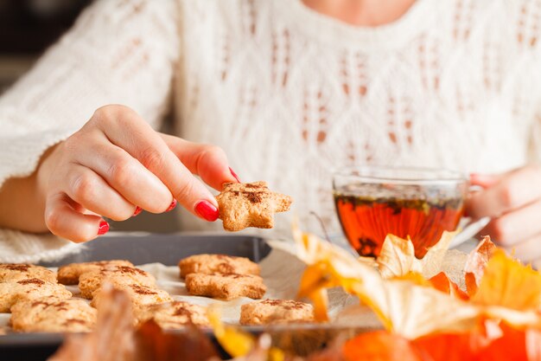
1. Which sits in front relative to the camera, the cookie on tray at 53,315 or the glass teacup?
the cookie on tray
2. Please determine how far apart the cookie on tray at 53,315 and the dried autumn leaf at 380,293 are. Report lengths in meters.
0.196 meters
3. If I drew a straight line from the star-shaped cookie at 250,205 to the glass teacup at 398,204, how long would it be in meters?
0.160 meters
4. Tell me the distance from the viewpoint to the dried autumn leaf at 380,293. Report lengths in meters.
0.469 meters
